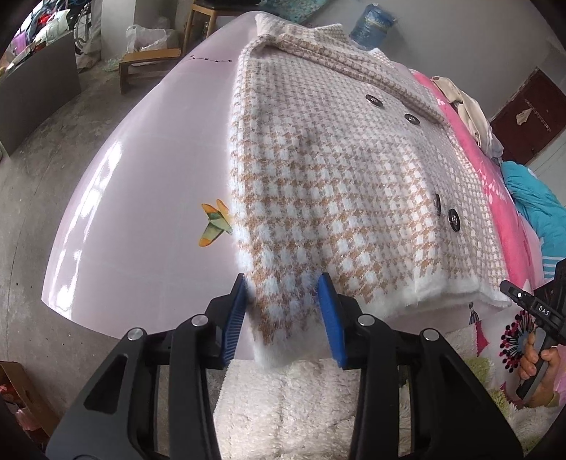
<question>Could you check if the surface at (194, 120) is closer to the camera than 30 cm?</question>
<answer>Yes.</answer>
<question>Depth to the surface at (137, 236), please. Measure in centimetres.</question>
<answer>10 cm.</answer>
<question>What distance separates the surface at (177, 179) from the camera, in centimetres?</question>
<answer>12 cm.</answer>
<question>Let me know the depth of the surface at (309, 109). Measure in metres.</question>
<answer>0.18 m.</answer>
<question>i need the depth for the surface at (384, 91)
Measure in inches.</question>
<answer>11 in.</answer>
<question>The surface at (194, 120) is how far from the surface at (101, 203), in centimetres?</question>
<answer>9 cm.</answer>
